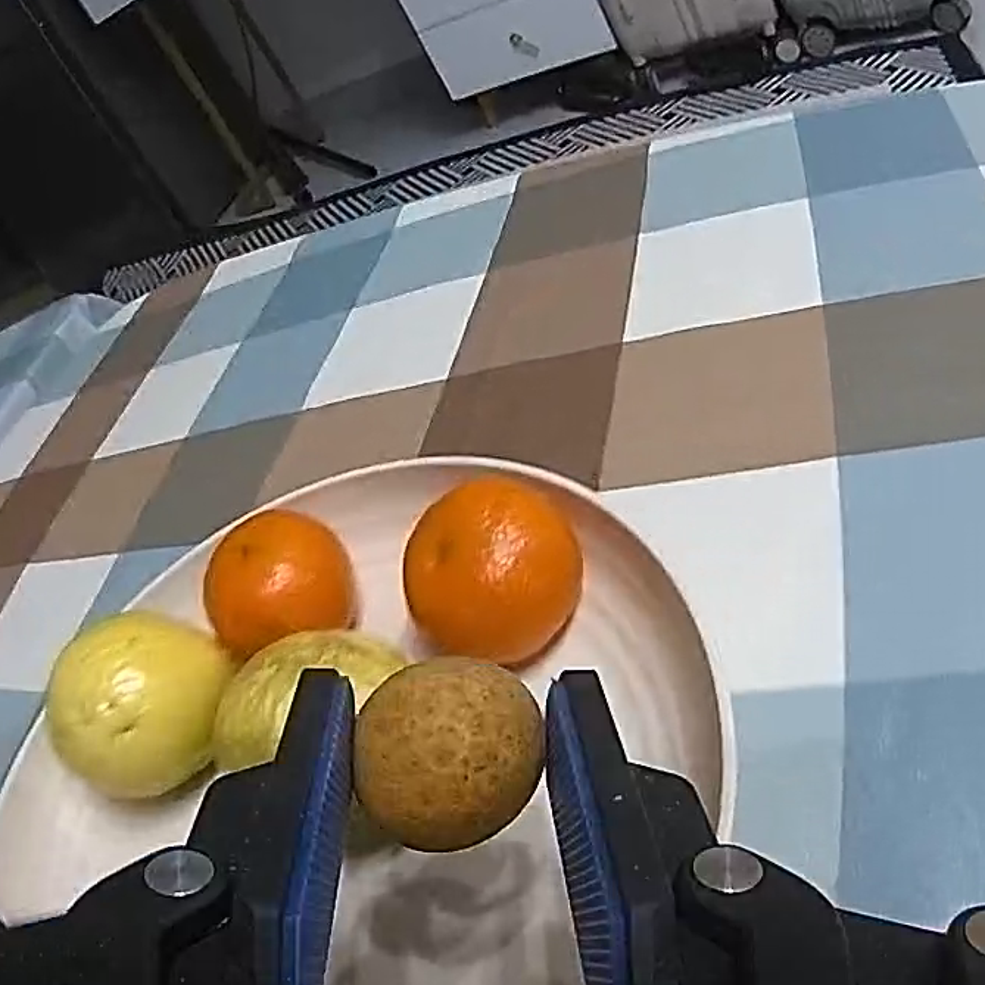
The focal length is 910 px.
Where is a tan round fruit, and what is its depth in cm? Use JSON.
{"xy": [448, 741], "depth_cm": 12.0}
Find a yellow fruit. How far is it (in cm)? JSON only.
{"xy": [137, 682], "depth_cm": 20.5}
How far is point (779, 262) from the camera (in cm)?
27.5
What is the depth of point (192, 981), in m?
0.068
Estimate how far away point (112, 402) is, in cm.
44.7
